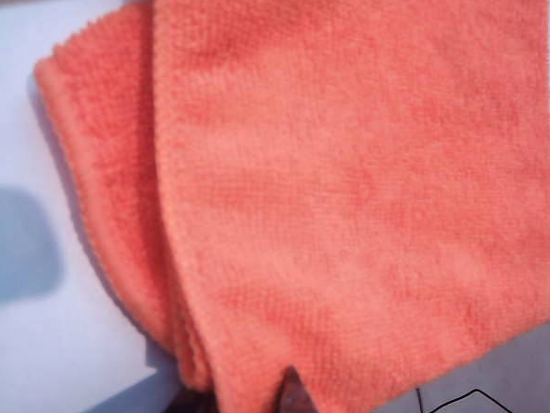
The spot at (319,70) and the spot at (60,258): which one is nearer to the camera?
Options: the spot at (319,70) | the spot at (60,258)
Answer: the spot at (60,258)
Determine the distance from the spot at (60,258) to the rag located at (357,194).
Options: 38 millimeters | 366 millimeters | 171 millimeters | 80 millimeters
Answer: 80 millimeters
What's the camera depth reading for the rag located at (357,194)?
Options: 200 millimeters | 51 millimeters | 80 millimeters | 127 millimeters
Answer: 127 millimeters
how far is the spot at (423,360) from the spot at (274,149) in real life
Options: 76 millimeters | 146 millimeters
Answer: 76 millimeters
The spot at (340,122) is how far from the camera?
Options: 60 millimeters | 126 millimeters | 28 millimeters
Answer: 126 millimeters
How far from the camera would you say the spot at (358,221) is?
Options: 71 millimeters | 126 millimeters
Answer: 126 millimeters
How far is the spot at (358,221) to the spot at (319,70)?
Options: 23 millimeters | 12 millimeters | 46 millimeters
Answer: 46 millimeters
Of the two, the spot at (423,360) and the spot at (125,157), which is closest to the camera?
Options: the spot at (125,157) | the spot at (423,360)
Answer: the spot at (125,157)
